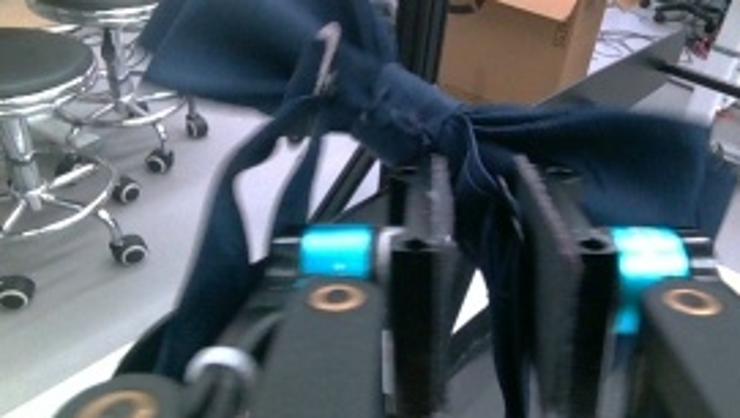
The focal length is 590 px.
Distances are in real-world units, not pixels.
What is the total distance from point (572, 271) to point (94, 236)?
56.10 inches

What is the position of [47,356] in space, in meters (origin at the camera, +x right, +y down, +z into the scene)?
(-0.556, 0.254, 1.089)

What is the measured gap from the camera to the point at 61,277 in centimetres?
124.7

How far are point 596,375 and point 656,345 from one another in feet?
0.050

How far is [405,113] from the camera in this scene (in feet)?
0.437

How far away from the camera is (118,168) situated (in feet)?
5.157

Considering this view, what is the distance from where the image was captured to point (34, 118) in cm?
154.2

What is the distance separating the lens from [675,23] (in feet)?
10.152

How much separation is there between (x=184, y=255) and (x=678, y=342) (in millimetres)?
1333

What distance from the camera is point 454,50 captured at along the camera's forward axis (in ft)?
6.457

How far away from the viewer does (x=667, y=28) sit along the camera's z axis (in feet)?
9.881

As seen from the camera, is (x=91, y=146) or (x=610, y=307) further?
(x=91, y=146)

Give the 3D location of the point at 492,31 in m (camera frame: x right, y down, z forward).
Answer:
(0.393, -0.566, 1.838)

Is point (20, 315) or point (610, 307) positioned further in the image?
point (20, 315)

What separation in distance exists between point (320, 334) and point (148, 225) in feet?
4.654

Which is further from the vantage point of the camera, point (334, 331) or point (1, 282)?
point (1, 282)

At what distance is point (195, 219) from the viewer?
1.430 meters
